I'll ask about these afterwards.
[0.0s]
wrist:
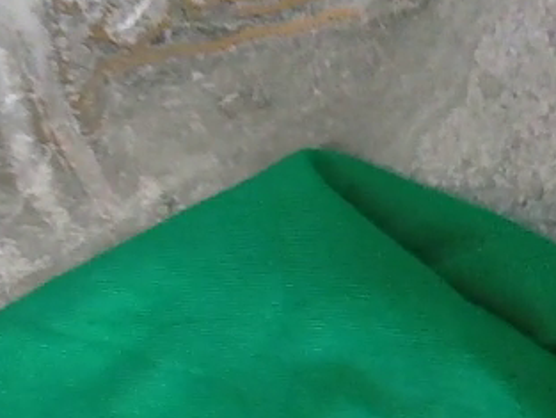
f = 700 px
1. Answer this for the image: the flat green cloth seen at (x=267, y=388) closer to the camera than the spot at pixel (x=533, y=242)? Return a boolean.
false
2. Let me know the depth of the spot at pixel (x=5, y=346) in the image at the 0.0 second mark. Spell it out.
seven inches
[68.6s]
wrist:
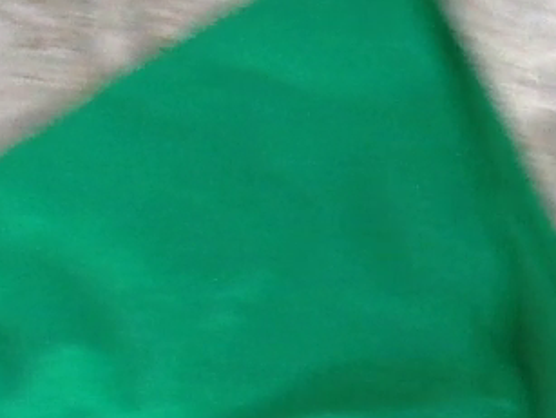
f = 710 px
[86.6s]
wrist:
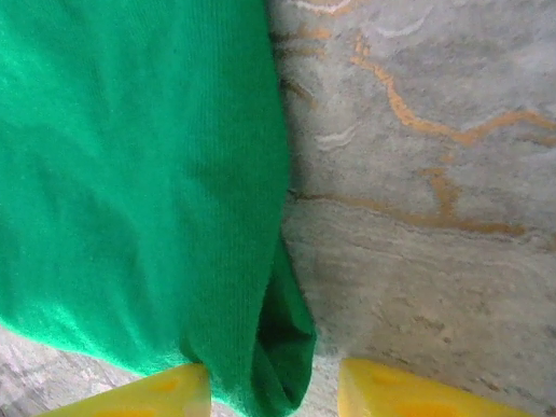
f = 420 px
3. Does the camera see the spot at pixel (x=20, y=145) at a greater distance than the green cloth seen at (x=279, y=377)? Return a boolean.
true
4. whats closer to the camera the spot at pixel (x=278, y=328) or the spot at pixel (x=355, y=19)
the spot at pixel (x=355, y=19)
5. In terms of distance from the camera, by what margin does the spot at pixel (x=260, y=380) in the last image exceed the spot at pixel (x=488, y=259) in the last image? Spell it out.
one inch
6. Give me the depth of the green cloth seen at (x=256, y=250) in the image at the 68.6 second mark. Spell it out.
seven inches
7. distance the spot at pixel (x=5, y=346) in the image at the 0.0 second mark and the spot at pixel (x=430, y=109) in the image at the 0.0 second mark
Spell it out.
four inches
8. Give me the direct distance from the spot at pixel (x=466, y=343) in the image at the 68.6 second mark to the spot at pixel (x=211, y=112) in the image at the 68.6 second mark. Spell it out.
three inches
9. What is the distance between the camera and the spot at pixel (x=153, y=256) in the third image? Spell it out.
four inches
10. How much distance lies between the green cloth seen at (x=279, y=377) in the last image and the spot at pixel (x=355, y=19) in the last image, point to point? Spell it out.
three inches
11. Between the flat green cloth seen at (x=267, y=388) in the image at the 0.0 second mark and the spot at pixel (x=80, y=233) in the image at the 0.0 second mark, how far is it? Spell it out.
two inches
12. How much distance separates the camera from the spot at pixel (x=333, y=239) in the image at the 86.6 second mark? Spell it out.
three inches
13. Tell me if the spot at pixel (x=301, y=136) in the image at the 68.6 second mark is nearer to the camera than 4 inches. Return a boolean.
false
